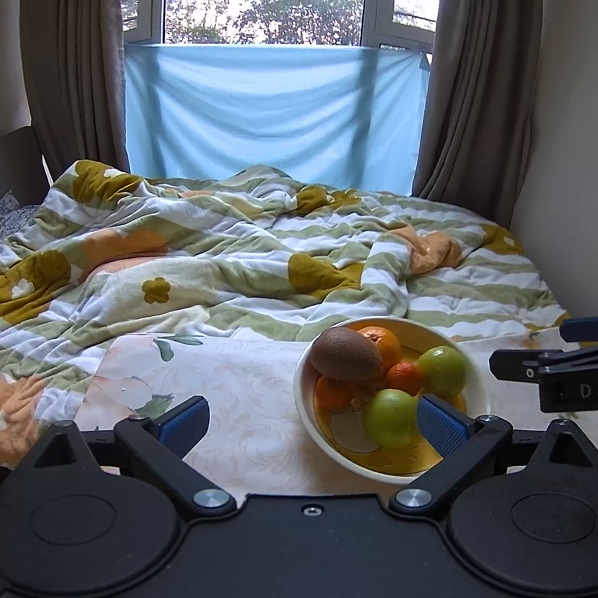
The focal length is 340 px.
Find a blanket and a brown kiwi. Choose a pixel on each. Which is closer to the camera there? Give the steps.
Blanket: pixel (255, 254), depth ≈ 77.5 cm
Brown kiwi: pixel (342, 353), depth ≈ 28.4 cm
Comparison: 28.4 < 77.5
Answer: brown kiwi
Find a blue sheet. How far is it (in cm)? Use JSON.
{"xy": [331, 115], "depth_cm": 122.6}
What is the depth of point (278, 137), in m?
1.28
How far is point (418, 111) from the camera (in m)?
1.21
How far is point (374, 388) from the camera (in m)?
0.31
